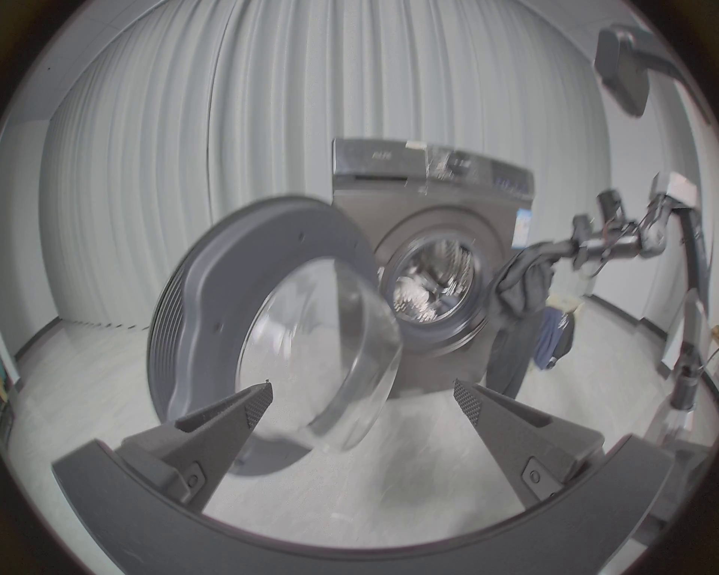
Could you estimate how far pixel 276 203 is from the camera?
17.7cm

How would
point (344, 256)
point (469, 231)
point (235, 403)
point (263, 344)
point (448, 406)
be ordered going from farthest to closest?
1. point (448, 406)
2. point (469, 231)
3. point (344, 256)
4. point (263, 344)
5. point (235, 403)

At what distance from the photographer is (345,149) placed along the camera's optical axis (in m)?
0.367

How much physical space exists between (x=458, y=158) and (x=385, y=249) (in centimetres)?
29.1

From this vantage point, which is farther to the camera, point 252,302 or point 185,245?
point 185,245

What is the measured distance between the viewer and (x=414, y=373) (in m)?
0.636

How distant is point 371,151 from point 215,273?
15.75 inches

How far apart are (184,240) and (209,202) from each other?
250mm

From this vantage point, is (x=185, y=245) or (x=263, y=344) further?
(x=185, y=245)

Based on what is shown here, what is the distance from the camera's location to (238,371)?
164 millimetres

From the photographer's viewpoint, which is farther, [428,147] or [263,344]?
[428,147]

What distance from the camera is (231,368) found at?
6.18 inches

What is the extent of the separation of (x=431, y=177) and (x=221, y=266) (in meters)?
0.449

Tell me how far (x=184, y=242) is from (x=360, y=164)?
1.000 m

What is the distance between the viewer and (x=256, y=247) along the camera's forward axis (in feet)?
0.531

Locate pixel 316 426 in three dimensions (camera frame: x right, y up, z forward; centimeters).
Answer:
(-7.6, -25.1, 29.8)

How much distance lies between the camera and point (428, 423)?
596 mm

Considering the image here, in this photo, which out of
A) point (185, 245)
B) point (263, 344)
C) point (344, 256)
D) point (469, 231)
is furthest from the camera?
point (185, 245)

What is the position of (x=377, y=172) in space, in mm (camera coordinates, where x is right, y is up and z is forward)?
(39, 249, 386)

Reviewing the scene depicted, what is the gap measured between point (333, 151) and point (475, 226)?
40.4 centimetres

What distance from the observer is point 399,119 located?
29.86 inches

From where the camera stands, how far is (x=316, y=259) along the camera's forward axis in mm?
246

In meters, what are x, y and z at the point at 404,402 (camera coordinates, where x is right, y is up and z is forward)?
(0.181, -0.458, 0.691)
